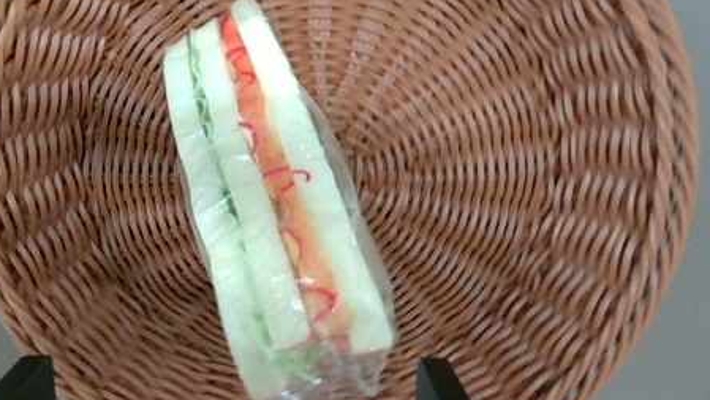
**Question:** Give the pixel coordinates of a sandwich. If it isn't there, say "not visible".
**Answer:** (268, 209)

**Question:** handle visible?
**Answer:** no

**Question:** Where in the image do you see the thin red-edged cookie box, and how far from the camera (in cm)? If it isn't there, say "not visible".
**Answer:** not visible

